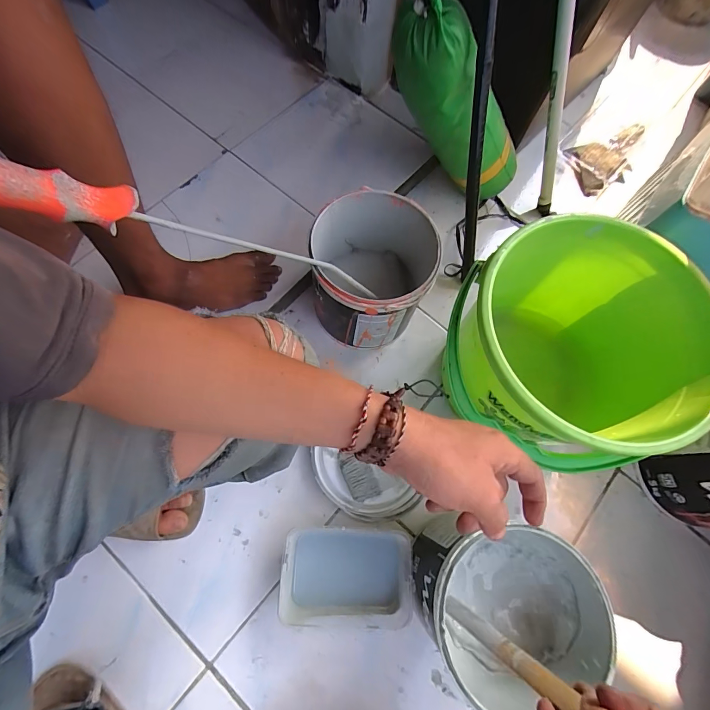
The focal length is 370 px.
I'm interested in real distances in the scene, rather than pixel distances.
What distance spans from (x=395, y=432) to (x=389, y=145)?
0.761 meters

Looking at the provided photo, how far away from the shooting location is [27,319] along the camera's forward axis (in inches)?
7.84

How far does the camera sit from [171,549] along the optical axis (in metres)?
0.522

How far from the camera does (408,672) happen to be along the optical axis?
1.629 feet

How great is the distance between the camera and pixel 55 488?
288mm

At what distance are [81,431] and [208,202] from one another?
1.876ft

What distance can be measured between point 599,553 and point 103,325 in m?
0.714

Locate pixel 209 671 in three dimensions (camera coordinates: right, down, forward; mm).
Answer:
(-191, 415, 482)

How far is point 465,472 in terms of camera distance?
21.7 centimetres

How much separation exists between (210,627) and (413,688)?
11.19 inches

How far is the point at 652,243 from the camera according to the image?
0.445 m

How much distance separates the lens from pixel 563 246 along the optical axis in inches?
19.23

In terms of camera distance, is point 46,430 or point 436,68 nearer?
point 46,430

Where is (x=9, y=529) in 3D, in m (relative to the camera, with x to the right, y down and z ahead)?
(-0.262, 0.133, 0.279)

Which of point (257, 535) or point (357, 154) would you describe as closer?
point (257, 535)

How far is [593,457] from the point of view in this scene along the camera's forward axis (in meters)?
0.455

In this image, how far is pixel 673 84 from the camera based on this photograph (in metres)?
1.056

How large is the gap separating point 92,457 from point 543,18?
87.4 cm

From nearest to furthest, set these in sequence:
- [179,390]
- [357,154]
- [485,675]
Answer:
1. [179,390]
2. [485,675]
3. [357,154]

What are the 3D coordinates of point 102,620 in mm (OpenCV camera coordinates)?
(-340, 359, 496)

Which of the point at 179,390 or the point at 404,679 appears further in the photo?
the point at 404,679

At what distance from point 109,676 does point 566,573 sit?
0.588 meters

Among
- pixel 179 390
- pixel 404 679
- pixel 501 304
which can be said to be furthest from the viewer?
pixel 501 304
